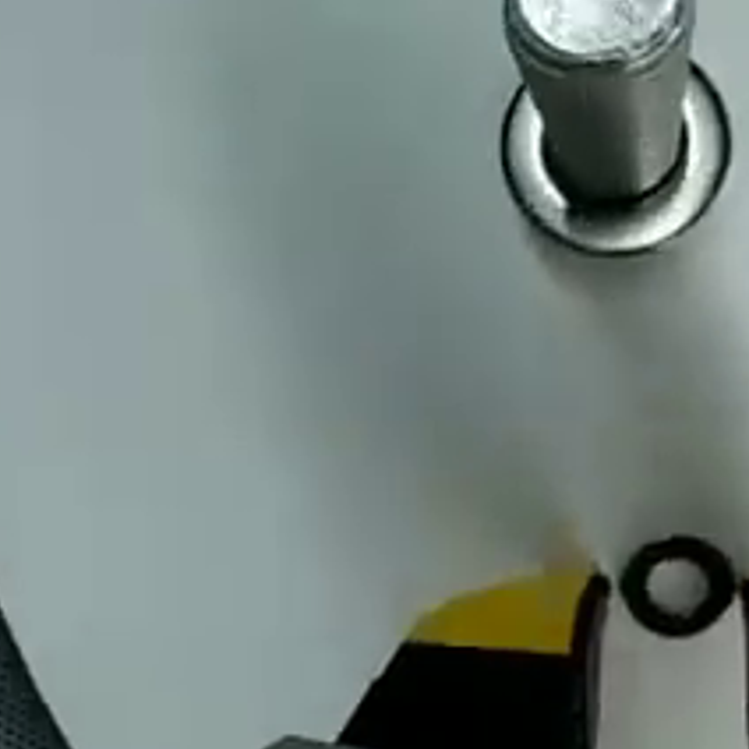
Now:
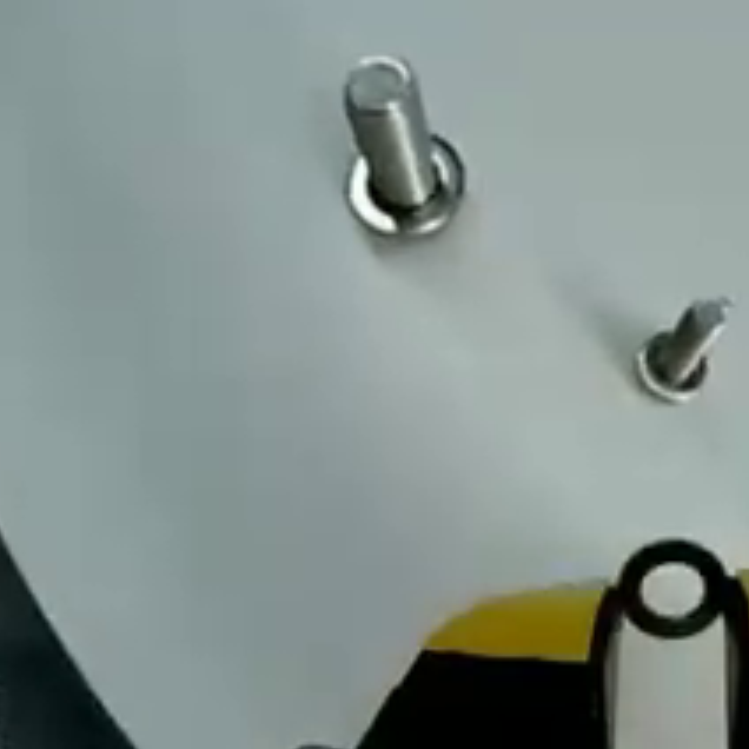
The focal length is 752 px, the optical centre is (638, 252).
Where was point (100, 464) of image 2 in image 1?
[81, 438]
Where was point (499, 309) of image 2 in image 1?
[727, 392]
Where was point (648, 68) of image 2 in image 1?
out of view
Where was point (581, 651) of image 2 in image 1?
on the gripper
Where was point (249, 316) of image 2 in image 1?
[312, 287]
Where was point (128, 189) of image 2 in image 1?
[180, 26]
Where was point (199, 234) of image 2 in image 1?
[263, 126]
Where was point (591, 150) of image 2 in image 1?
out of view
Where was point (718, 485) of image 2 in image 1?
out of view
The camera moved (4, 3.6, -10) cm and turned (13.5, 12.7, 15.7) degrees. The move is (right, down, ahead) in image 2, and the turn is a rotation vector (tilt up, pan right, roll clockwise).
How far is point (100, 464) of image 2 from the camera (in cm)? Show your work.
Match in image 1: (81, 438)
Lens distortion: too large to triangulate
Depth by eye ≈ 18.5 cm
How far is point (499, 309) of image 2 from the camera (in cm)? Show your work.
Match in image 1: (727, 392)
Lens distortion: small
Corrected for the turn = (727, 392) rotated by (-13.5, -12.7, -15.7) degrees = (624, 575)
Disparity in y = 575 - 309 = 266 px
Pixels from centre = 575 - 252 = 323 px
Depth = (focal length · move down - pixels from centre · move ahead) / disparity = (752 · 3.6 - 323 · (-10)) / 266 = (2707.2 - (-3230)) / 266 = 5937.2 / 266 = 22.3 cm
